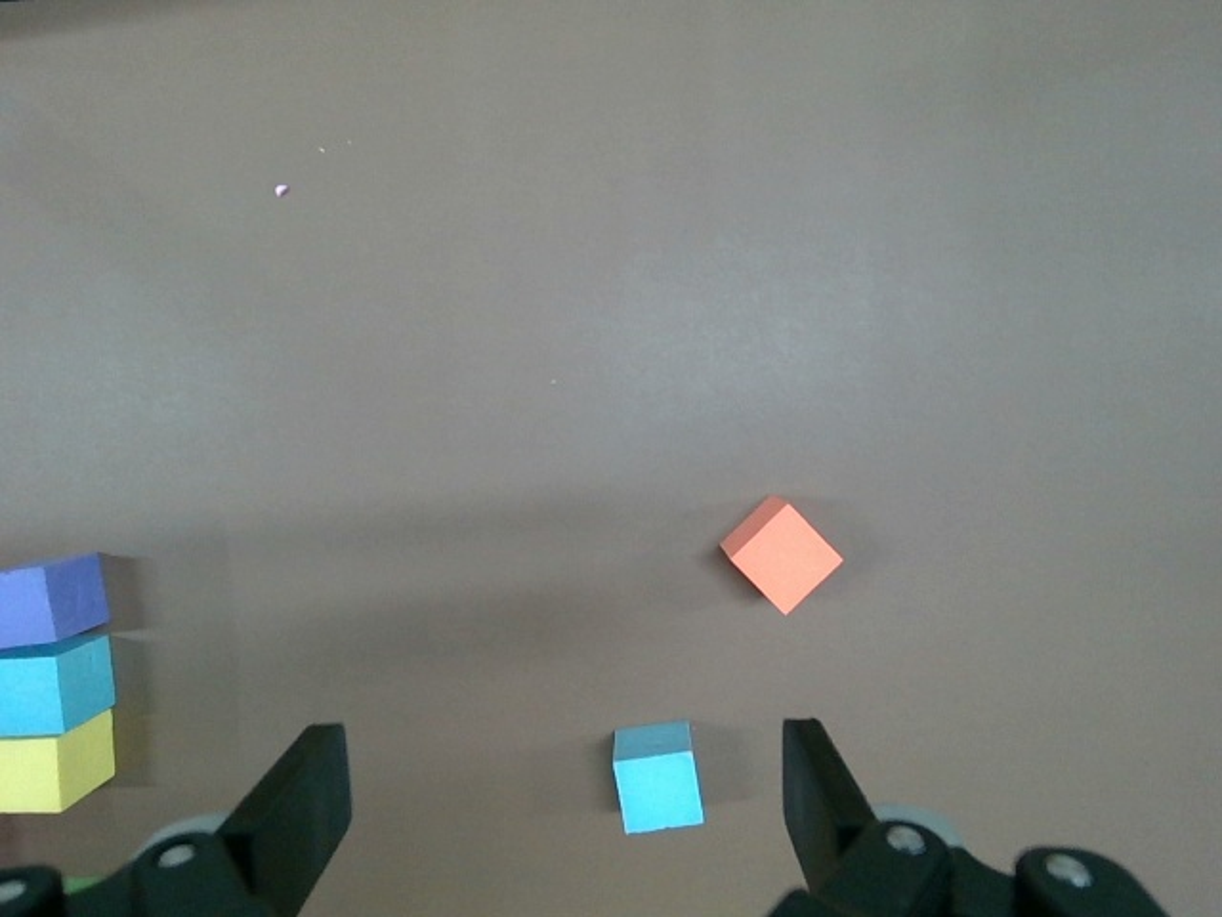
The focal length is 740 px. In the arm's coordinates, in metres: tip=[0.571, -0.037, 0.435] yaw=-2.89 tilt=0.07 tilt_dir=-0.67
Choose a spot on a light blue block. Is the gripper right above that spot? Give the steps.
Light blue block: at (655, 759)
Going straight down, the gripper lands at: (621, 503)
Gap right in the image ≈ 0.025 m
Gap up in the image ≈ -0.190 m
Image right, in the arm's axes = (cos(yaw), sin(yaw)) = (cos(-2.89), sin(-2.89)) = (-0.969, -0.249)
Image up, in the arm's axes = (-sin(yaw), cos(yaw)) = (0.249, -0.969)
Move = gap right · image right + gap up · image up = 0.025 · (-0.969, -0.249) + (-0.190) · (0.249, -0.969) = (-0.072, 0.178) m
New position = tip + move = (0.571, -0.037) + (-0.072, 0.178) = (0.499, 0.141) m
Length of the move = √((-0.072)² + 0.178²) = 0.192 m
Lined up (within 0.02 m)? 0.192 ≥ 0.02, so no
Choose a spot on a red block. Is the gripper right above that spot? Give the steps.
Red block: at (774, 545)
Going straight down, the gripper lands at: (621, 503)
Gap right in the image ≈ 0.113 m
Gap up in the image ≈ -0.026 m
Image right, in the arm's axes = (cos(yaw), sin(yaw)) = (cos(-2.89), sin(-2.89)) = (-0.969, -0.249)
Image up, in the arm's axes = (-sin(yaw), cos(yaw)) = (0.249, -0.969)
Move = gap right · image right + gap up · image up = 0.113 · (-0.969, -0.249) + (-0.026) · (0.249, -0.969) = (-0.116, -0.003) m
New position = tip + move = (0.571, -0.037) + (-0.116, -0.003) = (0.455, -0.040) m
Length of the move = √((-0.116)² + (-0.003)²) = 0.116 m
Lined up (within 0.02 m)? 0.116 ≥ 0.02, so no
